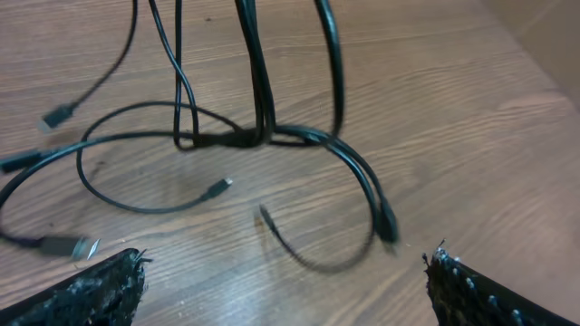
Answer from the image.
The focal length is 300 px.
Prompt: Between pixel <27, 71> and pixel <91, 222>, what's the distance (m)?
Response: 0.212 m

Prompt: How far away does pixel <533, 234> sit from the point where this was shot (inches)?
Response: 18.6 in

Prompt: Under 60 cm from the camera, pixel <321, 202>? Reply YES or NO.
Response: YES

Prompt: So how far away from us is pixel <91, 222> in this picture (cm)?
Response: 30.2 cm

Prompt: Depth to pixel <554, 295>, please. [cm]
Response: 43.0 cm

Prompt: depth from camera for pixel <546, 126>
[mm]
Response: 616 mm

